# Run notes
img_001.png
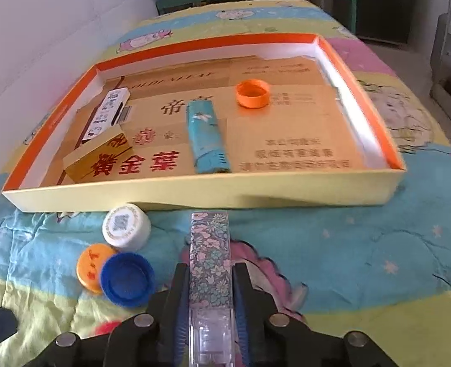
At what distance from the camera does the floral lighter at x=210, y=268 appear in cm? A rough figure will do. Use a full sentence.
In camera coordinates, the floral lighter at x=210, y=268 has a depth of 11 cm.

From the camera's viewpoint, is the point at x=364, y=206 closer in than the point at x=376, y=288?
No

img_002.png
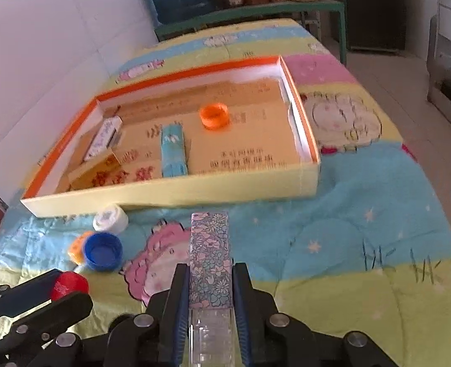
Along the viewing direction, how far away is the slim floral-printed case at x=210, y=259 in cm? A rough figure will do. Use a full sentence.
Seen from the camera, the slim floral-printed case at x=210, y=259 lies at a depth of 12 cm.

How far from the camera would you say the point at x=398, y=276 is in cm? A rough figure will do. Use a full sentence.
From the lens, the point at x=398, y=276 is about 13 cm away.

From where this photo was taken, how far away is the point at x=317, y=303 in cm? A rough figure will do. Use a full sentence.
From the viewpoint of this photo, the point at x=317, y=303 is 13 cm away.

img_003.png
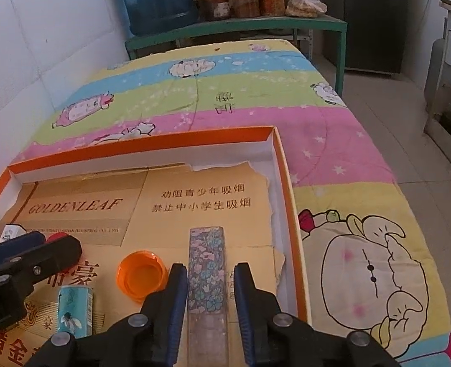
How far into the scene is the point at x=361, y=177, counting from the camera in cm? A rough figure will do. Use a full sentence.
The distance between the lens and the point at x=361, y=177 is 19 cm.

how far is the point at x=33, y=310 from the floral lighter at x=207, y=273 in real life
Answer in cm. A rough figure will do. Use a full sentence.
From the floral lighter at x=207, y=273 to the point at x=33, y=310 it is 14 cm.

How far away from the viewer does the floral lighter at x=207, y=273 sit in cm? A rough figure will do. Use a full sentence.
The depth at the floral lighter at x=207, y=273 is 12 cm.

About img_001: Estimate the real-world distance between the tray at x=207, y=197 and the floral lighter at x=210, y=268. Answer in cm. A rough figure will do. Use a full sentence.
Between the tray at x=207, y=197 and the floral lighter at x=210, y=268, the distance is 5 cm.

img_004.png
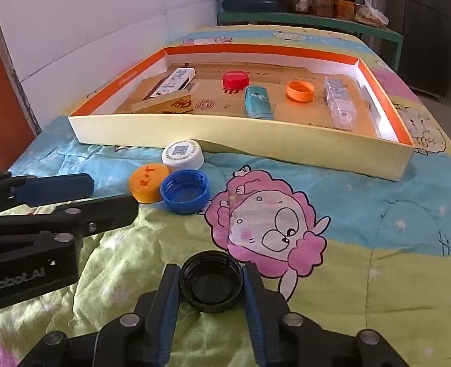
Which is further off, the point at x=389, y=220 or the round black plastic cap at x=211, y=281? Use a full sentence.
In terms of distance to the camera, between the point at x=389, y=220 and the round black plastic cap at x=211, y=281 the larger belongs to the point at x=389, y=220.

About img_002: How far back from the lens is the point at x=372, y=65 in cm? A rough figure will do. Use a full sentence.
From where the picture was taken, the point at x=372, y=65 is about 151 cm away.

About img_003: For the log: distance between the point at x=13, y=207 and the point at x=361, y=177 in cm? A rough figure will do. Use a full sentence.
The distance of the point at x=13, y=207 from the point at x=361, y=177 is about 35 cm.

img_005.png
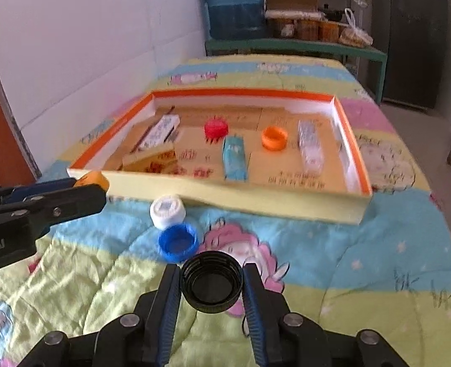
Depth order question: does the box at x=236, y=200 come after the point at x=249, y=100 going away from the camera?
No

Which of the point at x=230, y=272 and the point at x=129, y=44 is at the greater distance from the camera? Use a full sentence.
Between the point at x=230, y=272 and the point at x=129, y=44, the object deeper in the scene is the point at x=129, y=44.

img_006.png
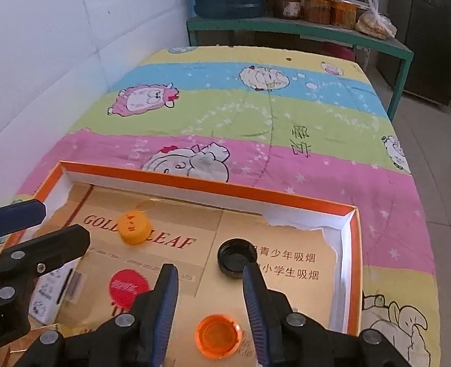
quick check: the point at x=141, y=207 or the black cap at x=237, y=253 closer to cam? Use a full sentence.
The nearer to the camera, of the point at x=141, y=207 and the black cap at x=237, y=253, is the black cap at x=237, y=253.

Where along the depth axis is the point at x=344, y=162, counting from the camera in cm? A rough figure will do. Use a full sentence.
In this image, the depth of the point at x=344, y=162 is roughly 27 cm.

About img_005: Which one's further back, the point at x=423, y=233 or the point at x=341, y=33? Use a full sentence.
Given the point at x=423, y=233 and the point at x=341, y=33, the farther one from the lens is the point at x=341, y=33.

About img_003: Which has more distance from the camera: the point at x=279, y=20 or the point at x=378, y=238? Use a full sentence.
Of the point at x=378, y=238 and the point at x=279, y=20, the camera is farther from the point at x=279, y=20.

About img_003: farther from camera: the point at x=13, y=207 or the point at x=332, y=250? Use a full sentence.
Of the point at x=13, y=207 and the point at x=332, y=250, the more distant from the viewpoint is the point at x=13, y=207.

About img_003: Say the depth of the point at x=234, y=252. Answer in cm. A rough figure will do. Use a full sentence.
The camera's distance to the point at x=234, y=252 comes out to 15 cm.

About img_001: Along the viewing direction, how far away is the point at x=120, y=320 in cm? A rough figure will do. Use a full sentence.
The z-distance from the camera to the point at x=120, y=320 is 12 cm.

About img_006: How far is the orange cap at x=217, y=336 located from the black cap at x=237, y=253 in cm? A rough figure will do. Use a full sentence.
Between the orange cap at x=217, y=336 and the black cap at x=237, y=253, the distance is 6 cm.

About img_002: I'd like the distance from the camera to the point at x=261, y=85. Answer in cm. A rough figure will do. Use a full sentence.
The z-distance from the camera to the point at x=261, y=85 is 32 cm.

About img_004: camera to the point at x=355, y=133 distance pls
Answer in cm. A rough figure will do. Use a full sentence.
The point at x=355, y=133 is at a depth of 21 cm.

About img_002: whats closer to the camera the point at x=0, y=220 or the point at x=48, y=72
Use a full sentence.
Out of the point at x=0, y=220 and the point at x=48, y=72, closest to the camera is the point at x=0, y=220.

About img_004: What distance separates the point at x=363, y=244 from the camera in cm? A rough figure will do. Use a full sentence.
The camera's distance to the point at x=363, y=244 comes out to 13 cm.

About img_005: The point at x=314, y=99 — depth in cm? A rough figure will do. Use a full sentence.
The depth at the point at x=314, y=99 is 36 cm.

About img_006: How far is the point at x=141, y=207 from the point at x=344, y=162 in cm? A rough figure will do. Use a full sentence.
A straight line from the point at x=141, y=207 to the point at x=344, y=162 would be 22 cm long.

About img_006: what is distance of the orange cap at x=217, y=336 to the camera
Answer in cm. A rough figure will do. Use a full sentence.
Seen from the camera, the orange cap at x=217, y=336 lies at a depth of 15 cm.

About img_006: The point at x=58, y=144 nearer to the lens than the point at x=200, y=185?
No

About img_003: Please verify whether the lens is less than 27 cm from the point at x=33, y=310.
Yes

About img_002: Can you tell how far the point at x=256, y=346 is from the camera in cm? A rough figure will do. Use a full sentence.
Judging by eye, the point at x=256, y=346 is 7 cm from the camera.

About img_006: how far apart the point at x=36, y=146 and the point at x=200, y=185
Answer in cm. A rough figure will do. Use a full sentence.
The vector from the point at x=36, y=146 to the point at x=200, y=185 has a length of 28 cm.

